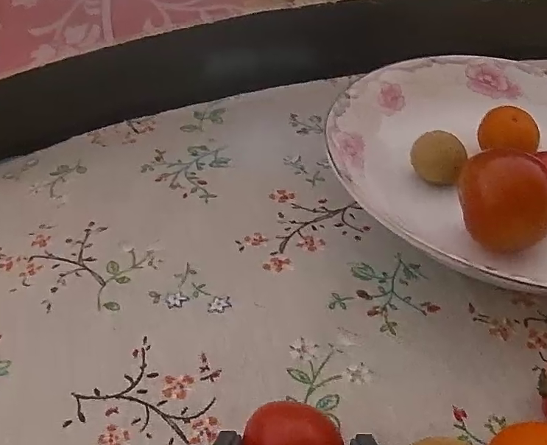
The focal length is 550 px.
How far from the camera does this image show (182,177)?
0.930 ft

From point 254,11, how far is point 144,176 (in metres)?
0.120

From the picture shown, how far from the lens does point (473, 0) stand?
341 mm

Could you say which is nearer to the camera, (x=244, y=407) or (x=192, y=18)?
(x=244, y=407)

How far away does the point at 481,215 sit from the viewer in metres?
0.200

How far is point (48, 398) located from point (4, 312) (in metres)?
0.056

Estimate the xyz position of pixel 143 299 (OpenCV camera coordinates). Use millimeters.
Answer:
(-53, 31, 220)

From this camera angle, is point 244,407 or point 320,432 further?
point 244,407

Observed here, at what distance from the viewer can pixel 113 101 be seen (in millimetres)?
324

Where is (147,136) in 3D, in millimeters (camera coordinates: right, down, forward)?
(-74, -52, 318)

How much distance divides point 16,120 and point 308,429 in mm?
269

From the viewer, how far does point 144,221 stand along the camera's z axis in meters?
0.259

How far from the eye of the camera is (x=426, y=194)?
0.247m

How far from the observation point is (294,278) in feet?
0.733

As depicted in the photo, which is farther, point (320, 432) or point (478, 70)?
point (478, 70)

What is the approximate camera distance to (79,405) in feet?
0.597

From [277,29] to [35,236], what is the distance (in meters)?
0.185

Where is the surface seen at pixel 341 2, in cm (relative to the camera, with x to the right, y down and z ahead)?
(4.0, -13.9, 32.4)

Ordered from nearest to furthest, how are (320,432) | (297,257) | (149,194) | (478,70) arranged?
(320,432) < (297,257) < (149,194) < (478,70)

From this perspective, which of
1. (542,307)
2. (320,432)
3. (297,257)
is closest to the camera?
(320,432)

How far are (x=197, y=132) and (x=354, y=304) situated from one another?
15.5 cm

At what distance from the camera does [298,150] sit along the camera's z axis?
11.58 inches

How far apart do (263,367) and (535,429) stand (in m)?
0.097
